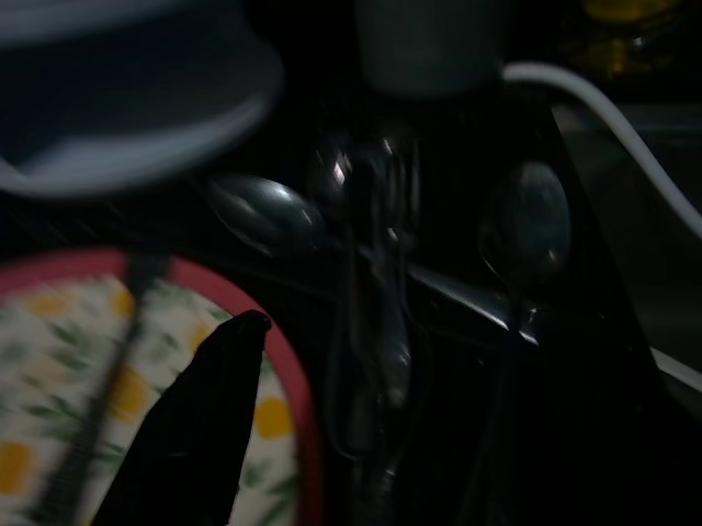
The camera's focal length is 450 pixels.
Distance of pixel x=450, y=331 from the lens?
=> 17.2 cm
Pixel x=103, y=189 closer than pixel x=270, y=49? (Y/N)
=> Y
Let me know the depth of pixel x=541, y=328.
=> 17.5 cm
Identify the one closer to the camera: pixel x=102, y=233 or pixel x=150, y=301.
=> Pixel x=150, y=301
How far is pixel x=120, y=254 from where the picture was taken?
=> 19.5 cm
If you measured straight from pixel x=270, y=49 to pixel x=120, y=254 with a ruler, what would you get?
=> 19.4 cm
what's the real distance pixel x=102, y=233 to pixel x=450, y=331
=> 17.6 cm
